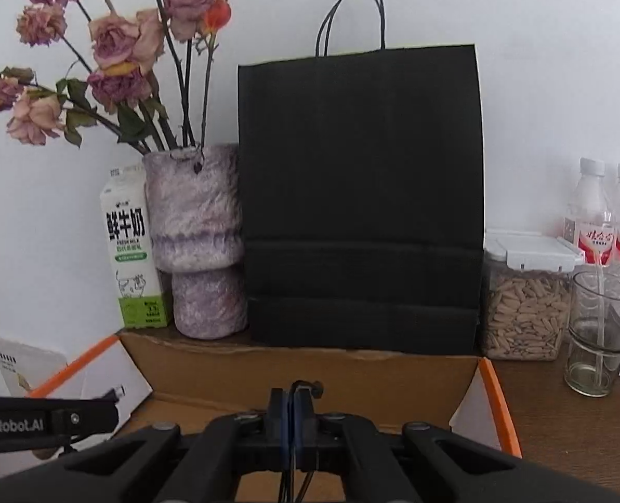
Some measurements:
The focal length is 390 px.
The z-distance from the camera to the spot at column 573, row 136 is 38.7 cm.
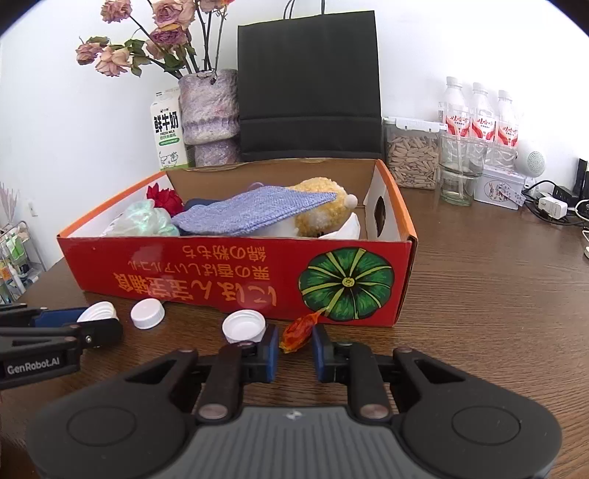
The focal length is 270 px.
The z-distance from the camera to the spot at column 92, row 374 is 15.3 cm.
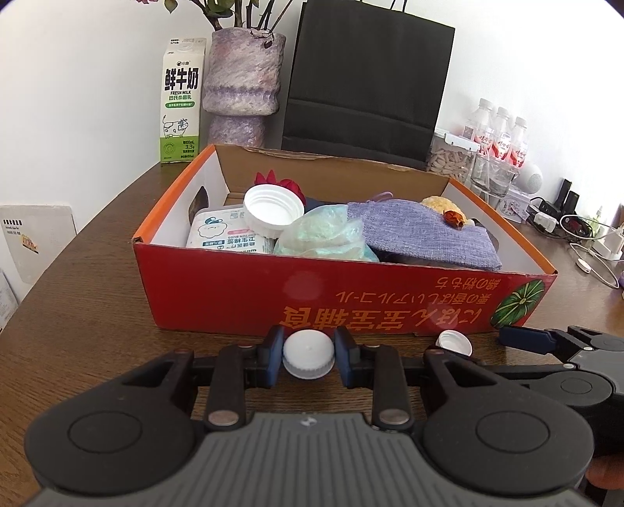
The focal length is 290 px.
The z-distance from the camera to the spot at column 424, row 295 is 17.6 cm.
